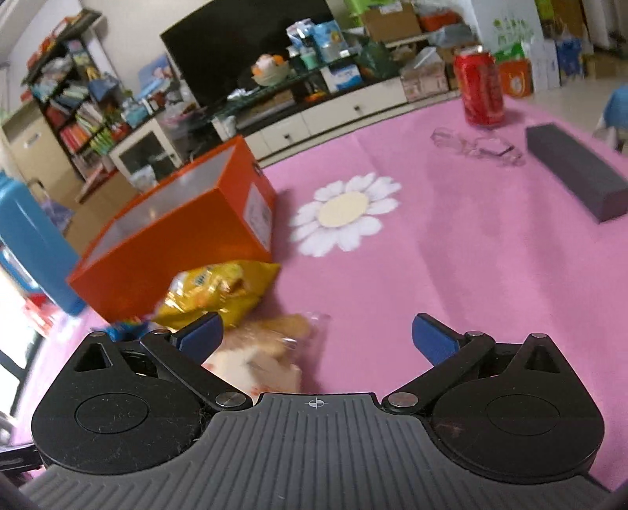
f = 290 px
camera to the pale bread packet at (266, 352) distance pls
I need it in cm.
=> 17.2 cm.
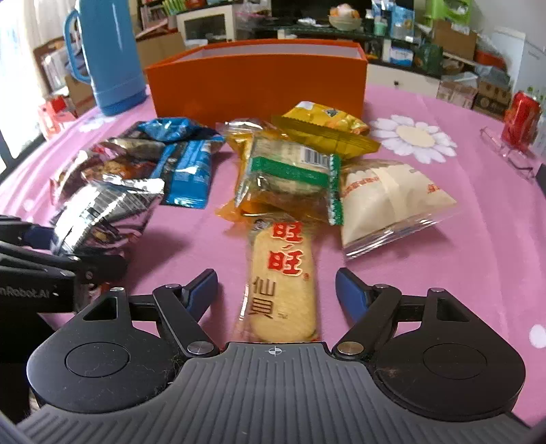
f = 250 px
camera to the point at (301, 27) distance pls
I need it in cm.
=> 132.2 cm.
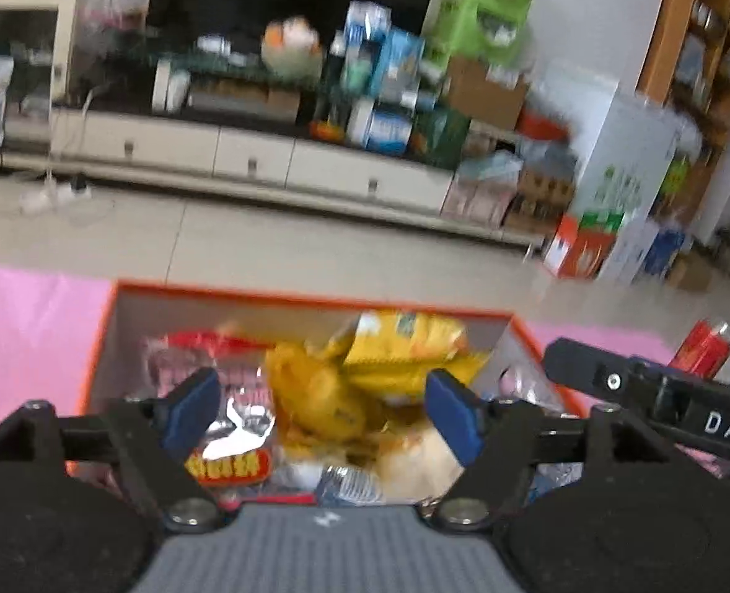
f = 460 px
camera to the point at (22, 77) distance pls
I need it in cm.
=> 114.2 cm.
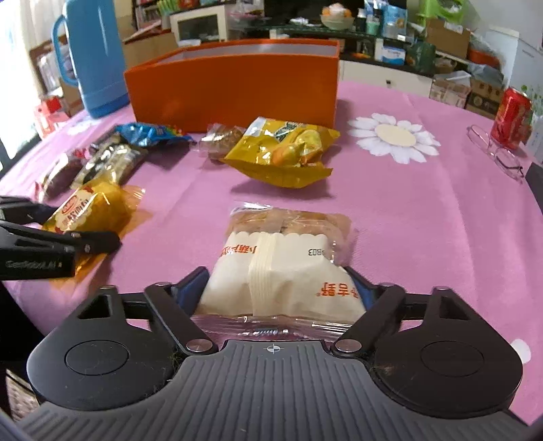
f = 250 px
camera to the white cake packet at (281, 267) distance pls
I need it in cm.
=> 10.6 cm.
